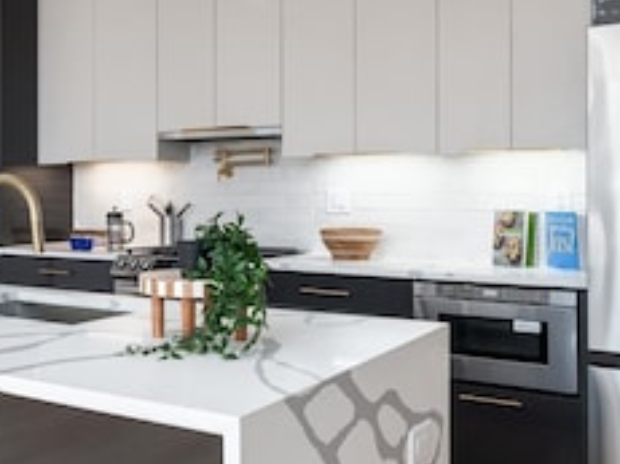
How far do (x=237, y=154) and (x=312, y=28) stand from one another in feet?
2.93

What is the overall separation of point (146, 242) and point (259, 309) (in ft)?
10.7

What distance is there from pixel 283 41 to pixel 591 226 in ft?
5.75

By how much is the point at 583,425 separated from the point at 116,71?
2917 mm

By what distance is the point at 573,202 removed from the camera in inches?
149

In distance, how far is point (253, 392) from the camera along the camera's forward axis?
56.0 inches

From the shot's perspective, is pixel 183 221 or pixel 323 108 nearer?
pixel 323 108

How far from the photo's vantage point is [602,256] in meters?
3.01

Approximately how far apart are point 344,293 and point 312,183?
0.87 m

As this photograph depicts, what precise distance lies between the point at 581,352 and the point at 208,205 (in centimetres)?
220

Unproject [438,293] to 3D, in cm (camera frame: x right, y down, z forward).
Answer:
(49, 24, 348)

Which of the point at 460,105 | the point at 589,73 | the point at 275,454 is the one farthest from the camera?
the point at 460,105

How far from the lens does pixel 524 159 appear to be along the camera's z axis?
388 cm

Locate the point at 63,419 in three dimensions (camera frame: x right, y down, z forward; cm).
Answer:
(-51, 38, 165)

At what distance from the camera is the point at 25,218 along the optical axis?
4.81 m

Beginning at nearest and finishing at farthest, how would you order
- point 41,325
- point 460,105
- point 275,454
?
1. point 275,454
2. point 41,325
3. point 460,105

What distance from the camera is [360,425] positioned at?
65.3 inches

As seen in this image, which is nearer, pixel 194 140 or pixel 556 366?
pixel 556 366

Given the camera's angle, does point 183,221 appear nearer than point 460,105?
No

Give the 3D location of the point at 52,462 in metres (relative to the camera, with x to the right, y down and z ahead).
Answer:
(-0.55, 0.49, 1.71)

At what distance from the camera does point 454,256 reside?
405 cm

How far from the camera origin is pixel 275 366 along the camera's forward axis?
162 cm

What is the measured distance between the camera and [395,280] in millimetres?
3572
